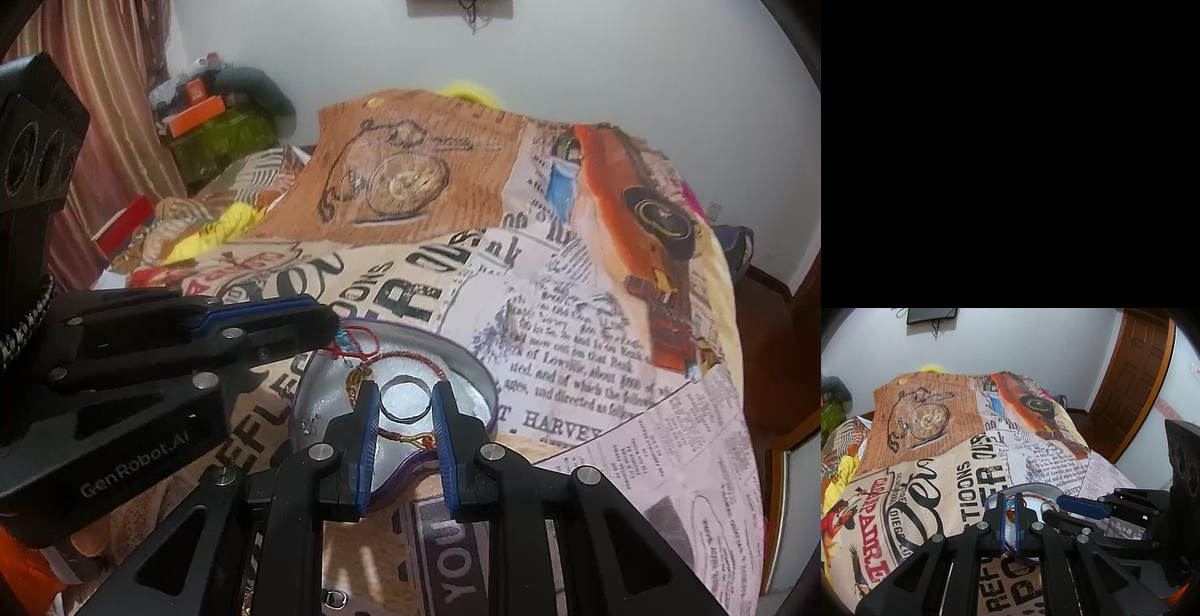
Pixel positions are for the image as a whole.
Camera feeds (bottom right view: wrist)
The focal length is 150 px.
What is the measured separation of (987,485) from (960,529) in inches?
2.78

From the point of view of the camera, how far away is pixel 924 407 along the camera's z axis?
0.379 m

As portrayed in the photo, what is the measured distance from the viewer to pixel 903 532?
0.428ft

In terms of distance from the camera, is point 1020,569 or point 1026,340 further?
point 1026,340

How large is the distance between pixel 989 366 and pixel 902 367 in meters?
0.782

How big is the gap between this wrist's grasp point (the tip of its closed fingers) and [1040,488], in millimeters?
63

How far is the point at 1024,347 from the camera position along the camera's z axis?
41.37 inches

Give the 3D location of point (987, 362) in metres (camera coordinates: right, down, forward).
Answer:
(-0.203, -0.870, 1.078)

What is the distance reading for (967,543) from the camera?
2.48 inches

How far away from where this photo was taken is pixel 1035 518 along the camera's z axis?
8.8 cm

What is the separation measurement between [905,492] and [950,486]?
0.072 m

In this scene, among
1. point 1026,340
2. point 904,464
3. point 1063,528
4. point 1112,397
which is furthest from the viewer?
point 1112,397

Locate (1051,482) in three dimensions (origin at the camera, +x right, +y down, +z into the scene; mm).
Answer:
(64, 35, 224)

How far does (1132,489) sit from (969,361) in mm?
1348

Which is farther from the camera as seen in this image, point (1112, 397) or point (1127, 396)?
point (1112, 397)

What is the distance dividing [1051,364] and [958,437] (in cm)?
144.2

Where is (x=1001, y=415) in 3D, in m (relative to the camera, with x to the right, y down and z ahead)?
(-0.032, -0.149, 0.465)

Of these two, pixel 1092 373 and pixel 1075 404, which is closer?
pixel 1092 373

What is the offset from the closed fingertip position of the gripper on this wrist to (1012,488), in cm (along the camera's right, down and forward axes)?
(0.2, -0.2, 4.0)

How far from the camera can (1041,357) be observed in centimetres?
117.3

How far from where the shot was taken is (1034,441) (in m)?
0.363

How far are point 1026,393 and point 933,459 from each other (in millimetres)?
476

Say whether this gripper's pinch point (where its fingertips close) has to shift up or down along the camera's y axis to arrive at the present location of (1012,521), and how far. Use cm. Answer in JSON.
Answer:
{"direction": "down", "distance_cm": 3.1}

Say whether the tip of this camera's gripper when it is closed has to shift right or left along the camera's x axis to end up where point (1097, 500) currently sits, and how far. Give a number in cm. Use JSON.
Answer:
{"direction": "right", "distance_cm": 8.6}

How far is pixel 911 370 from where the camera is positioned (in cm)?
82.7

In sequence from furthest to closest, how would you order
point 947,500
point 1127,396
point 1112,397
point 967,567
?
point 1112,397, point 1127,396, point 947,500, point 967,567

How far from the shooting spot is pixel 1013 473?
0.721ft
